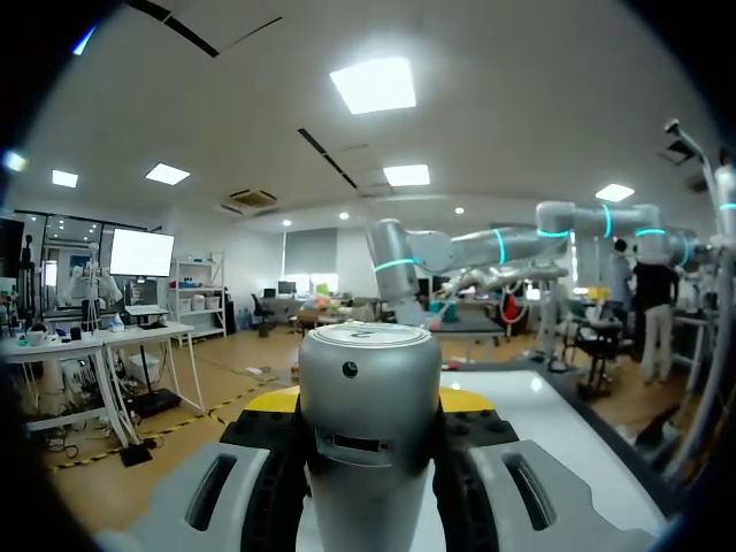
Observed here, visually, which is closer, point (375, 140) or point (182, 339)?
point (375, 140)

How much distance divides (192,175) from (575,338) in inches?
210.01

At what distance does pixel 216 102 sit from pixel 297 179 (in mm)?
1928

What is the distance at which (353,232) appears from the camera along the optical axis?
5559 mm

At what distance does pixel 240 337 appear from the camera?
418.6cm

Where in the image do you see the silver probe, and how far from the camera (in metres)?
(369,378), 0.069 metres

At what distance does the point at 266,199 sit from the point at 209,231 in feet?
5.10

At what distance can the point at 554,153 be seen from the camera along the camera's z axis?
6.638ft

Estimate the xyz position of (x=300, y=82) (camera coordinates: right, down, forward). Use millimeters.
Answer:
(-576, -1597, 1360)

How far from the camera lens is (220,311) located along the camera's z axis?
4.10 m

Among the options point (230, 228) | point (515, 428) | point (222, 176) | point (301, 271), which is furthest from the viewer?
point (301, 271)

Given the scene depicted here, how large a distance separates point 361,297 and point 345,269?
0.74 metres

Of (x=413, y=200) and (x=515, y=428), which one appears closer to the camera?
(x=515, y=428)

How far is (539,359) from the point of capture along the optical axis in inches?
77.38

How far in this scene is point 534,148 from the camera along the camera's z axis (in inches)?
82.11

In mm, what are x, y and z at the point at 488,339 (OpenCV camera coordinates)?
(819, 396, 1582)

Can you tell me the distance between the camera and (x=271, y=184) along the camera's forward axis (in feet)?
10.89

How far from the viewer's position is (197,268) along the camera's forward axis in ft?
12.86
